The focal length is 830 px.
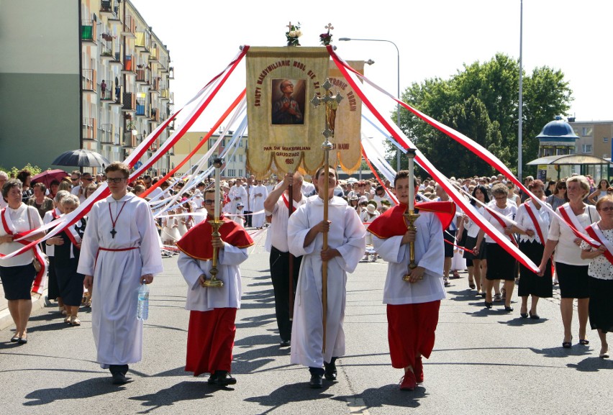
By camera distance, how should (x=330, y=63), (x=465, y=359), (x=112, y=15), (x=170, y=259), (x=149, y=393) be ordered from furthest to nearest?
(x=112, y=15), (x=170, y=259), (x=330, y=63), (x=465, y=359), (x=149, y=393)

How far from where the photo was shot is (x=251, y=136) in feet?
36.3

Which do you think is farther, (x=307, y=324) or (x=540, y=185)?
(x=540, y=185)

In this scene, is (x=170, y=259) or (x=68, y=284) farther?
(x=170, y=259)

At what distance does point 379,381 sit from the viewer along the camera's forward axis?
25.8ft

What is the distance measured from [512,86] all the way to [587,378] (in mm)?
67226

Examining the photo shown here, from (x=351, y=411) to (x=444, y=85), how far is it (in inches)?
2944

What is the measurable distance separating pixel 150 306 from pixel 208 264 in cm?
533

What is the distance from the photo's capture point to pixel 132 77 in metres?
69.3

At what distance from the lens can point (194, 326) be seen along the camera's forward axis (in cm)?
786

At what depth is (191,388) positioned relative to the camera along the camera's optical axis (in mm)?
7617

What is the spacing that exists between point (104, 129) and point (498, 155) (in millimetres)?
30187

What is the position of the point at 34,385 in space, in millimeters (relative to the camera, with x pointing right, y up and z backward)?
(-2524, -1658, -7727)

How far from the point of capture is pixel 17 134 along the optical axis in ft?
155

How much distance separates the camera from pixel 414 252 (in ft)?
25.3

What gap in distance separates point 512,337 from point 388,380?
297cm

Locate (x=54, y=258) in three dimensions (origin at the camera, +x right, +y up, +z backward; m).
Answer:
(-3.52, -0.71, -11.61)

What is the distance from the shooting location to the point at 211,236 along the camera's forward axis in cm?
784

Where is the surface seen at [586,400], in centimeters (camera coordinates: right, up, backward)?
(238, -164, -706)

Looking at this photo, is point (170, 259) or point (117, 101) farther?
point (117, 101)

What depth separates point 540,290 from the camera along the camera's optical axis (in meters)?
11.6

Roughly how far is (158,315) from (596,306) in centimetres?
605

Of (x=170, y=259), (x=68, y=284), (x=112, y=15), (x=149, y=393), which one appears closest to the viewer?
(x=149, y=393)
